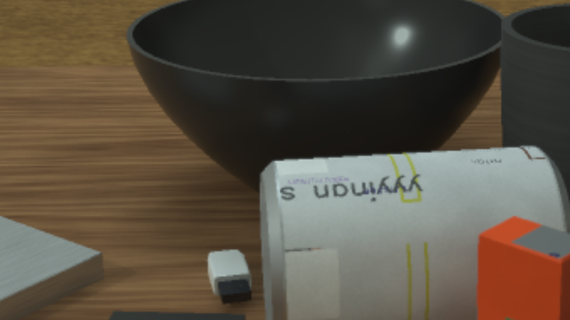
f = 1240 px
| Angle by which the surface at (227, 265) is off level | 0° |
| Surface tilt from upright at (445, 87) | 15° |
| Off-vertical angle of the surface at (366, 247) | 29° |
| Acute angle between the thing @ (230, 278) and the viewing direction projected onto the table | 10° |
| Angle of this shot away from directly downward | 69° |
